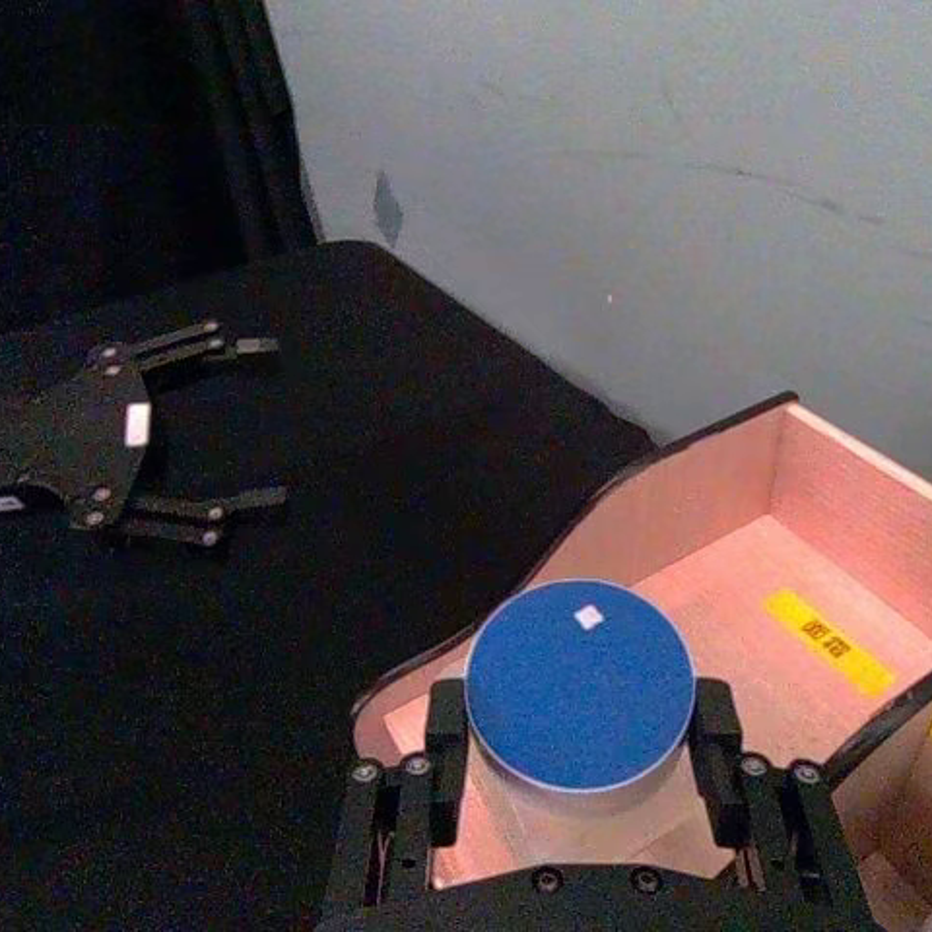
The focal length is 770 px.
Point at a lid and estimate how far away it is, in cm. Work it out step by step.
Position in the image: (581, 686)
Opposite edges: (465, 686), (696, 686)
Size in pixels = 696 - 465 = 231 px
True size: about 4.6 cm
Distance = focal length * true size / size in pixels = 770 * 4.6 / 231 = 15.3 cm
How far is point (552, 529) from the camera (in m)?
0.439
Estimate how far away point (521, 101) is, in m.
0.478
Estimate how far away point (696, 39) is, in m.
0.345
